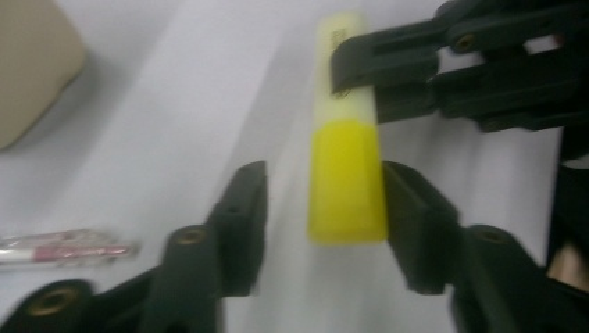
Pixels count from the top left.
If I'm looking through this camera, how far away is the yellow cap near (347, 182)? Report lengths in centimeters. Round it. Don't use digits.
nine centimetres
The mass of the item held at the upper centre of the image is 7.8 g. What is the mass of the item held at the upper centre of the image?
7.8 g
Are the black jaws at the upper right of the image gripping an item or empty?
The jaws at the upper right are gripping an item.
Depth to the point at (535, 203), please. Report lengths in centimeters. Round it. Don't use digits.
eighteen centimetres
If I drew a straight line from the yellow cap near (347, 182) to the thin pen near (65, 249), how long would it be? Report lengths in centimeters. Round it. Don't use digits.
thirteen centimetres
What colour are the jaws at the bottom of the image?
Black
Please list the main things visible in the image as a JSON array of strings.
["yellow-ended marker", "thin pen", "beige object", "black gripper jaws", "pale surface"]
